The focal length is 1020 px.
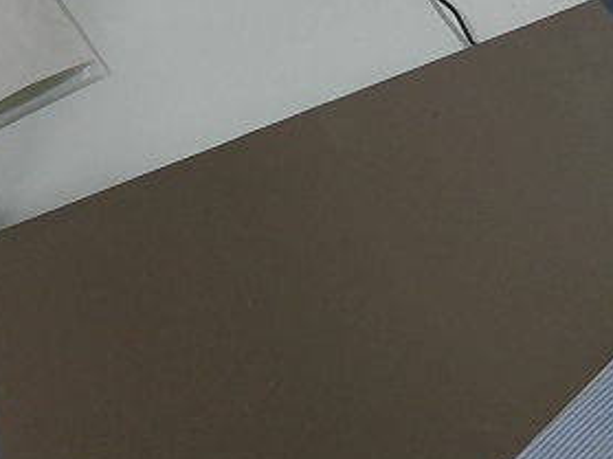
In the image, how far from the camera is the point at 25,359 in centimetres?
52.1

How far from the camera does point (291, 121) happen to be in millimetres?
584

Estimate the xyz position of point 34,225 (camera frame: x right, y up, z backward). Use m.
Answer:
(-0.144, 0.003, -0.571)

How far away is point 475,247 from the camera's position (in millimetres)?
511

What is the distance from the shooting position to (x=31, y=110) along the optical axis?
30.62 inches

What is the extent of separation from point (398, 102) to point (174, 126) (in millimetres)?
222

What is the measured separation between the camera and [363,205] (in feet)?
1.768

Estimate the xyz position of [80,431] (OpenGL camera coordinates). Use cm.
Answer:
(-10.2, -9.2, -49.3)

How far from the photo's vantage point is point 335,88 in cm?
74.1

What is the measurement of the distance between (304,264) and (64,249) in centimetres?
12.9

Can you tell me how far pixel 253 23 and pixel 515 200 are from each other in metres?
0.345

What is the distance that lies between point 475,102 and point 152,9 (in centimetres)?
35.2

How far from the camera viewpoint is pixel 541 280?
49.3 cm

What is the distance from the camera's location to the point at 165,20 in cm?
81.6

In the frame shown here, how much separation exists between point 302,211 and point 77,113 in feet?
0.944

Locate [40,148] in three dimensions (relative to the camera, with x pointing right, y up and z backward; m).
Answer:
(-0.186, 0.059, -0.754)

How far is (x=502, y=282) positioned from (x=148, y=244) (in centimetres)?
18.6

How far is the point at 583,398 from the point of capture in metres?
0.453
